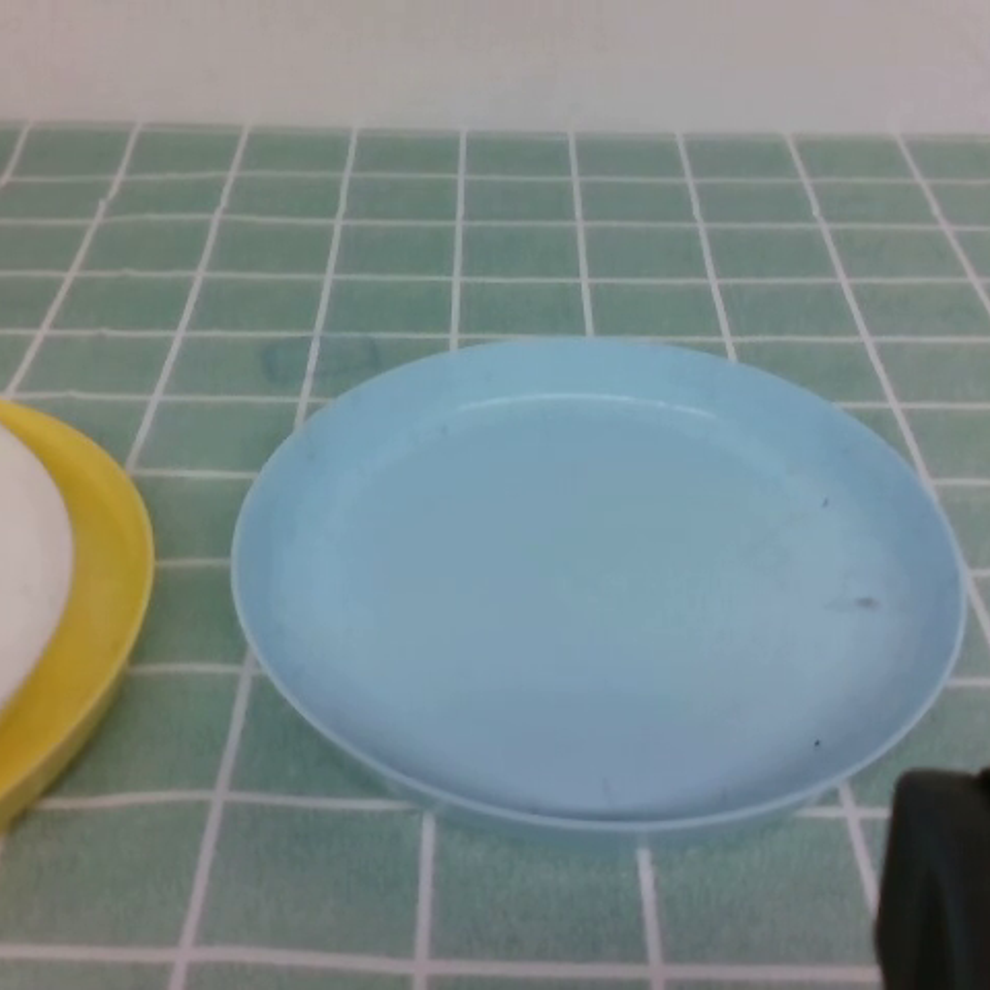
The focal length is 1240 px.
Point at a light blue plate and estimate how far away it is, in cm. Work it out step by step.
Position in the image: (586, 586)
Opposite edges: (234, 588), (962, 588)
Span in the image = 962 - 234 = 728 px
True span: about 18.7 cm
Distance from the camera = focal length * true span / span in the image = 1240 * 18.7 / 728 = 31.9 cm
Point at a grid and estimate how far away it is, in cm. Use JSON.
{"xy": [170, 287], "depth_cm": 44.8}
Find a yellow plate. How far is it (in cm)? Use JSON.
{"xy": [46, 722], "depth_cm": 29.8}
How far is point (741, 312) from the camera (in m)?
0.440
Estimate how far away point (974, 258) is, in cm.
46.6
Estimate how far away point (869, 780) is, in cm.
29.4
